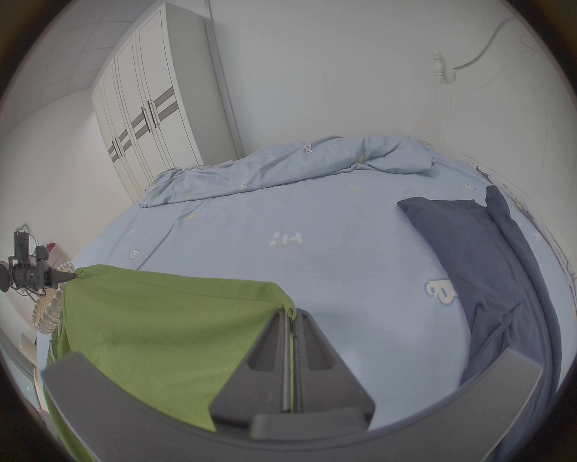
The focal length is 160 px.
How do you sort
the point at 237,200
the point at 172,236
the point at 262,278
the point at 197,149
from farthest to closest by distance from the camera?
the point at 197,149
the point at 237,200
the point at 172,236
the point at 262,278

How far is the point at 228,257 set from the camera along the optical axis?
0.769 ft

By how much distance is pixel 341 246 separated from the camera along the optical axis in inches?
8.34

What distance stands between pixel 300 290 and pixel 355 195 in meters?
0.24

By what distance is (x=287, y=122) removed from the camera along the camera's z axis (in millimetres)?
1165

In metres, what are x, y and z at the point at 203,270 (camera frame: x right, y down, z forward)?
(-0.131, 0.060, 0.220)

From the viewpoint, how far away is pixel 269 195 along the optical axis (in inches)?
15.44

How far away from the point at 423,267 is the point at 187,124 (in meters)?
1.36

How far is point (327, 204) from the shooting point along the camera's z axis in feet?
1.01

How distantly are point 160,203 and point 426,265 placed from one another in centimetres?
85.4

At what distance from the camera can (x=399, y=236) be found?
0.20 meters

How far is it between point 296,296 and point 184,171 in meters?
0.97

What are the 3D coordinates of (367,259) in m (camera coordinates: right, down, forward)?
(0.101, 0.036, 0.185)

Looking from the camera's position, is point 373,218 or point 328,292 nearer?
point 328,292

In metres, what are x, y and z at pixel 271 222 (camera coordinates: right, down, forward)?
(-0.030, -0.016, 0.289)

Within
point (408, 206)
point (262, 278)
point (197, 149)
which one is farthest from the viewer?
point (197, 149)

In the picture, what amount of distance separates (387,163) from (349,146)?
0.426 feet

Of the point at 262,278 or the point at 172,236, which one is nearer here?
the point at 262,278

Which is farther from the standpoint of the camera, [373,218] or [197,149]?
[197,149]

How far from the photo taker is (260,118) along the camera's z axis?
1.18 meters

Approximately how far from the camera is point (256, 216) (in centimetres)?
32.1

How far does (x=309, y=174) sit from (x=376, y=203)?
217 mm

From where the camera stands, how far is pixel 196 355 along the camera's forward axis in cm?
11.5
